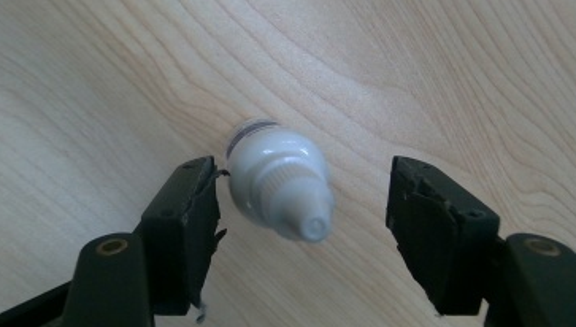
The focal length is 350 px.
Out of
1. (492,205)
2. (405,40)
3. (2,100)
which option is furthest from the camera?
(492,205)

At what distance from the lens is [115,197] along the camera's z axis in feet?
0.457

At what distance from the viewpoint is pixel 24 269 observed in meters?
0.138

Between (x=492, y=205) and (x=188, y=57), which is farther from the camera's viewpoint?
(x=492, y=205)

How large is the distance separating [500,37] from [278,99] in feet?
0.347

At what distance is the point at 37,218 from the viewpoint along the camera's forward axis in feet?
0.443

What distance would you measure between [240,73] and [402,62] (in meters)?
0.071

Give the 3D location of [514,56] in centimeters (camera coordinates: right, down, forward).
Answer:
(10.5, -5.0, 16.2)

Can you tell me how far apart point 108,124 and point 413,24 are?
13.3 cm

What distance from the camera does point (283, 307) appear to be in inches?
6.51

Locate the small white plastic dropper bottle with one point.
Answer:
[281, 178]

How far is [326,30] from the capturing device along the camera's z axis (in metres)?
0.143

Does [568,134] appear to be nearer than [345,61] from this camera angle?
No

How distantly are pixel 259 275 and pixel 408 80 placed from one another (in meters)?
0.111

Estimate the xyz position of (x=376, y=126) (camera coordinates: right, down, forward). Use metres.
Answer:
(0.040, -0.017, 0.156)

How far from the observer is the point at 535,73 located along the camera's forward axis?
16.7 centimetres

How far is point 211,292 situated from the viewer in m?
0.157

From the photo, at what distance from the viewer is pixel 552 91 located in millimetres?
170
